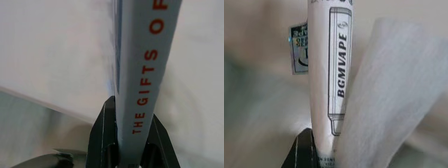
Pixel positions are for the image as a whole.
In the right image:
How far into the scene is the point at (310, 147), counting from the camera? 0.074 metres
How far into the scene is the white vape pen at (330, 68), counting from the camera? 0.073 metres
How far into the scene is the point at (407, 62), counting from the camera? 0.072 metres
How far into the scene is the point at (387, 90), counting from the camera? 0.073 metres
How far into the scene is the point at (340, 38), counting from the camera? 0.075 metres
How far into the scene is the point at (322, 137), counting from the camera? 0.072 metres
